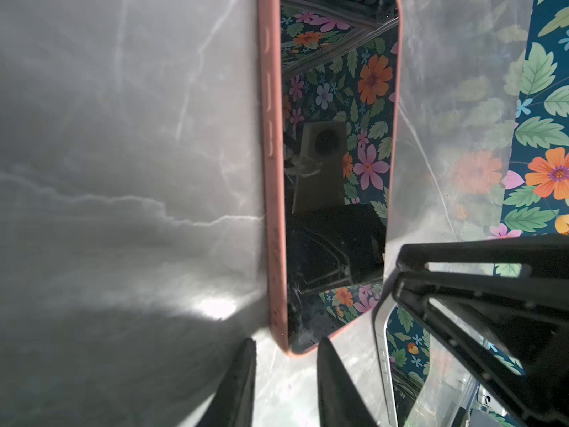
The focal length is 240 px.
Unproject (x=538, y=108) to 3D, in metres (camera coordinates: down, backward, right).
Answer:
(-0.179, -0.432, 0.467)

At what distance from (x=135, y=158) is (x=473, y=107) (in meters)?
0.32

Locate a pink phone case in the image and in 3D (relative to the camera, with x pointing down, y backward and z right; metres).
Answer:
[272, 148], at (-0.021, -0.085, -0.004)

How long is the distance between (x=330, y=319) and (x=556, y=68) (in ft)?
1.98

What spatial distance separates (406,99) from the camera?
154 millimetres

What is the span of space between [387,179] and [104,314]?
11.8 centimetres

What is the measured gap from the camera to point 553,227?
0.45 metres

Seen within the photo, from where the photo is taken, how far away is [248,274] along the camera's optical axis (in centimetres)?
9.2

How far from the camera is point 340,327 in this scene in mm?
118

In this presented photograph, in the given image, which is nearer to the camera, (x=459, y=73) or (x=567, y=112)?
(x=459, y=73)

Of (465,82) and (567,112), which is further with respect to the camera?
(567,112)

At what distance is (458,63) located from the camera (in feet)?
0.67

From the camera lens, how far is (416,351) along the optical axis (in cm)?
18.6

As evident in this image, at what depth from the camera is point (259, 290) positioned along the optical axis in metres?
0.10

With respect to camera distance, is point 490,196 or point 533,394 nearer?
point 533,394

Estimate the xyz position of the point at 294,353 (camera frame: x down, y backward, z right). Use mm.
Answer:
(57, -102, 4)

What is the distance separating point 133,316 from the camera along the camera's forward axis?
0.226 feet

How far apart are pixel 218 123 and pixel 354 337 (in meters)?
0.14
